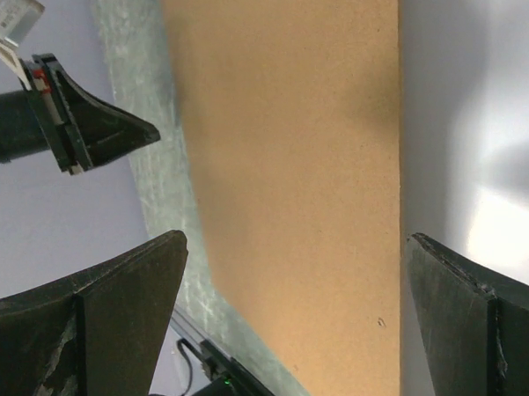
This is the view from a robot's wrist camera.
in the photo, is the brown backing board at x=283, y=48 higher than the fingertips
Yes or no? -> yes
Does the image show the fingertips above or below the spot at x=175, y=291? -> above
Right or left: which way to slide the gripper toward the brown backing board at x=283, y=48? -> left
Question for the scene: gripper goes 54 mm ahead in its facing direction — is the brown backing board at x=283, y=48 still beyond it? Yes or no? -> yes
